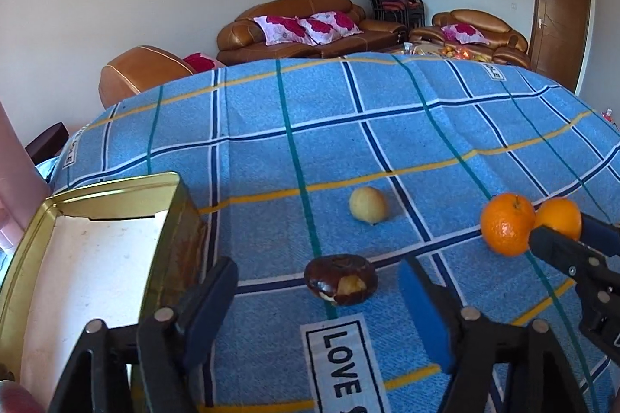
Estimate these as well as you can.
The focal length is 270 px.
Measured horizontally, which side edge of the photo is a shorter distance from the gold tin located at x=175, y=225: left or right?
left
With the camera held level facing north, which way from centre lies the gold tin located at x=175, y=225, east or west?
west
